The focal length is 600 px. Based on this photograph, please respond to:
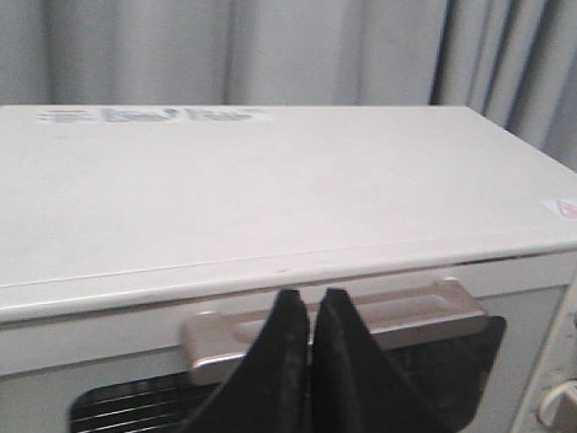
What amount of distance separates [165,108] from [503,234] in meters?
0.228

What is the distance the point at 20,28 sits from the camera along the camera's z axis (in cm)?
45.0

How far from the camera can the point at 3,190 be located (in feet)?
0.957

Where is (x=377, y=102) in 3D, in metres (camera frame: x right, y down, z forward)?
(0.094, -0.120, 0.631)

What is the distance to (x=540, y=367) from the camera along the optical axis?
0.359 m

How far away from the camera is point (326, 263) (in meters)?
0.268

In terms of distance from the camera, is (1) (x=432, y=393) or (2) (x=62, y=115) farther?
(2) (x=62, y=115)

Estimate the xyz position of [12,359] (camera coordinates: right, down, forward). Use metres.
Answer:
(-0.102, 0.052, 0.237)

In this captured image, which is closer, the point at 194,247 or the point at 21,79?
the point at 194,247

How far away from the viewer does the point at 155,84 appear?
51.9 cm

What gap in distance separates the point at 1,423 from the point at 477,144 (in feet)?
1.061

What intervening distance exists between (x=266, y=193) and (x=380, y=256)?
0.073m

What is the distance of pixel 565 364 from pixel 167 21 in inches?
15.21

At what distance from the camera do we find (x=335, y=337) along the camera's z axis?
93 millimetres

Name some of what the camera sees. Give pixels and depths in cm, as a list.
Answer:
- door handle (413,308): 26.8 cm

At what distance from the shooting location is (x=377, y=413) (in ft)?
0.245

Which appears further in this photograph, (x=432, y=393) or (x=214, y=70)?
(x=214, y=70)

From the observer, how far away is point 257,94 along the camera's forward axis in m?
0.559
